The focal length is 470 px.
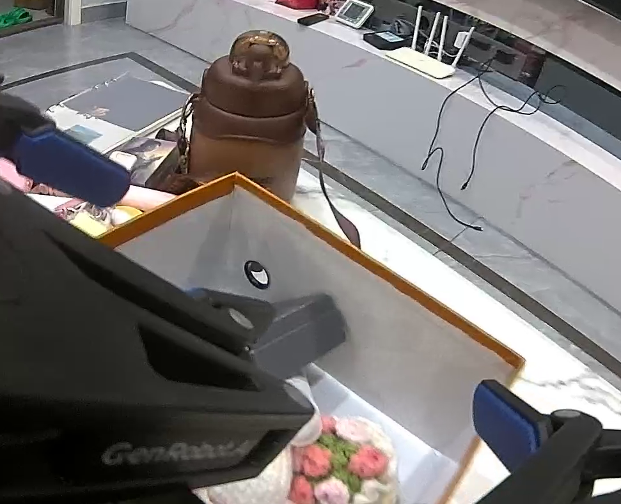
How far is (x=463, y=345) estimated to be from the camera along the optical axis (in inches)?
9.73

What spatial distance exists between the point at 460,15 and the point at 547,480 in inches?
61.88

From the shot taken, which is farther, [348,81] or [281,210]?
[348,81]

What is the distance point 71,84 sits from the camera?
1.560 meters

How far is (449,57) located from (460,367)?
4.367 feet

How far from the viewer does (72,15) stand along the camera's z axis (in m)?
2.060

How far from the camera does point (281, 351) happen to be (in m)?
0.257

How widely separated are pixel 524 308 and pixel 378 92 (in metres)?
0.755

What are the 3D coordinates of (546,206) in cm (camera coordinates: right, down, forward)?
(62.1, -12.5, 116.1)

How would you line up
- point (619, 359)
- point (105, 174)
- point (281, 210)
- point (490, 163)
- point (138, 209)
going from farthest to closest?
point (490, 163), point (619, 359), point (138, 209), point (281, 210), point (105, 174)

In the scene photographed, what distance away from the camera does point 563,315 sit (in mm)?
1068

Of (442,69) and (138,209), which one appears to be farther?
(442,69)

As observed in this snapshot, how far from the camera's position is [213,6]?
1.698 meters

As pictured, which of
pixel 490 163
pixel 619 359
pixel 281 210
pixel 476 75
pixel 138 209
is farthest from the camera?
pixel 476 75

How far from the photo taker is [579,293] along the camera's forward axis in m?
1.144

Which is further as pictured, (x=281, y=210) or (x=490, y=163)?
(x=490, y=163)

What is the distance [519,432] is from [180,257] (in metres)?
0.250

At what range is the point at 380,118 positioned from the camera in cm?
141.1

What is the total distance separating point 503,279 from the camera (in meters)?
1.130

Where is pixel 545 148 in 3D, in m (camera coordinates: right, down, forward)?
(0.595, -0.270, 1.102)

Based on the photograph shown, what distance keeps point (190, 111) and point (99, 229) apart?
0.488ft

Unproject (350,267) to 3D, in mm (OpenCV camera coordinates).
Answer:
(23, 9, 277)

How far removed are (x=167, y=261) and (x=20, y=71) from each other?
1891 mm
